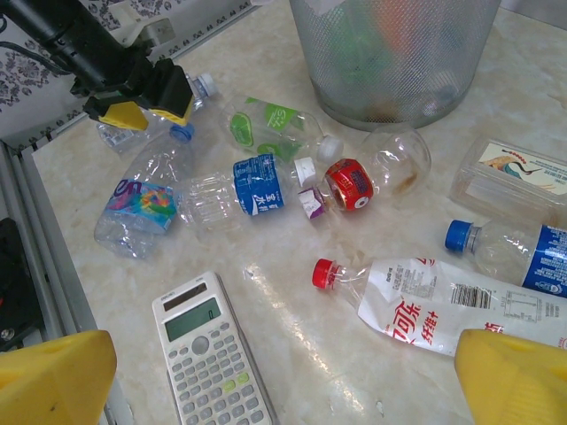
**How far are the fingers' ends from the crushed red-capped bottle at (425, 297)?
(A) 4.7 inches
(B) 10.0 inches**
(B)

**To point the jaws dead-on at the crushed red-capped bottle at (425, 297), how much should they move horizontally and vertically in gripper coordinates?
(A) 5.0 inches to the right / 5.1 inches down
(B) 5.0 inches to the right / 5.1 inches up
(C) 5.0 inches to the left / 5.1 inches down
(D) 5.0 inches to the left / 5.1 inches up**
(A)

